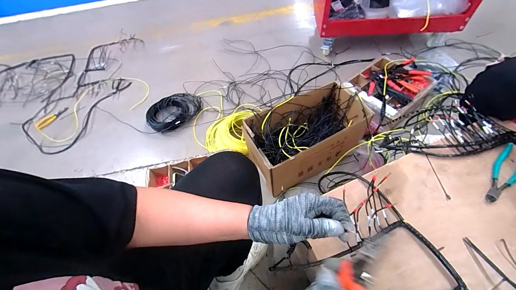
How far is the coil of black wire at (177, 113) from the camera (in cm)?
111.5
